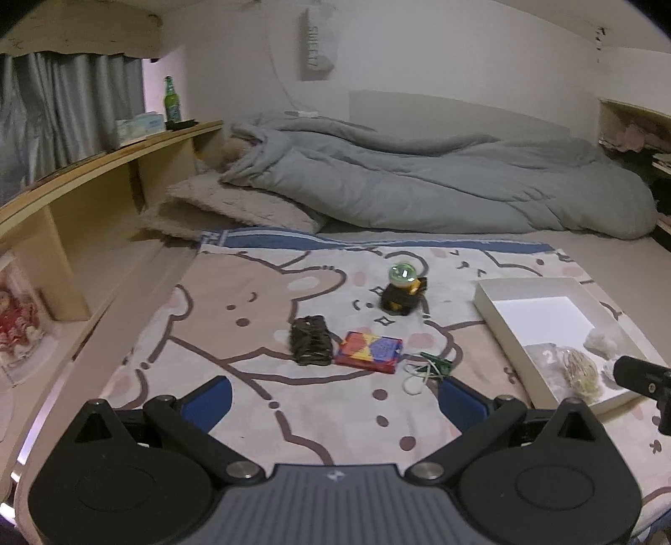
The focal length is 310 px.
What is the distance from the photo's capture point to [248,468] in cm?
6.1

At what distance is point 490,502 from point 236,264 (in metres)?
0.691

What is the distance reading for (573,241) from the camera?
836mm

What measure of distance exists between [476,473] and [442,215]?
2.938ft

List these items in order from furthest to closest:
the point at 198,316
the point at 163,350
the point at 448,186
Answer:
the point at 448,186 > the point at 198,316 > the point at 163,350

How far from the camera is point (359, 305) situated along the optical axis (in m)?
0.584

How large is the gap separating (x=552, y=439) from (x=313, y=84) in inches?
56.16

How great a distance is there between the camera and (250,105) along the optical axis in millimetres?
1132

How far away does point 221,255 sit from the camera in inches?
27.48

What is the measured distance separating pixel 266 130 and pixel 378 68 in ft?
2.270

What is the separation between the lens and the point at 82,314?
0.480 metres

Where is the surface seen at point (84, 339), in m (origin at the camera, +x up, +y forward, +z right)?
(-0.067, 0.473, -0.497)

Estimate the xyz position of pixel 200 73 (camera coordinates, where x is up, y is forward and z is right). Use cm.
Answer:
(103.6, 100.8, -59.7)

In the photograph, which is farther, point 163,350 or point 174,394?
point 163,350

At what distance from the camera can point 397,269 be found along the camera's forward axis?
55.4 centimetres

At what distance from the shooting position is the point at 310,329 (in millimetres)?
469

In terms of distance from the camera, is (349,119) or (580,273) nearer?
(580,273)

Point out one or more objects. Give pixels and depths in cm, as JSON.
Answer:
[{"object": "colourful small box", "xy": [369, 351], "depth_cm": 46.0}, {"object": "white shallow box", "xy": [495, 319], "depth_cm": 48.4}, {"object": "bear-print blanket", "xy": [252, 310], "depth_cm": 56.1}, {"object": "fluffy pillow", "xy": [235, 210], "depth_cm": 73.6}, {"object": "wooden shelf", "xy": [84, 197], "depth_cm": 67.0}]
